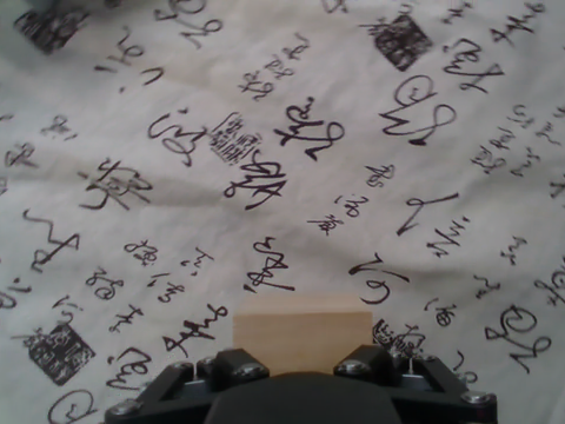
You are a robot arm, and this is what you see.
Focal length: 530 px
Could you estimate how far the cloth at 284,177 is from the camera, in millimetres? 354 mm
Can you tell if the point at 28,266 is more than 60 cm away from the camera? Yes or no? no
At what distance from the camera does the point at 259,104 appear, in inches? 14.1 in
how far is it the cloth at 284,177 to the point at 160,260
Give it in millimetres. 97 mm
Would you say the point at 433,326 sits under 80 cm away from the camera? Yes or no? yes
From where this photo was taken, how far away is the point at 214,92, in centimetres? 35.8 cm
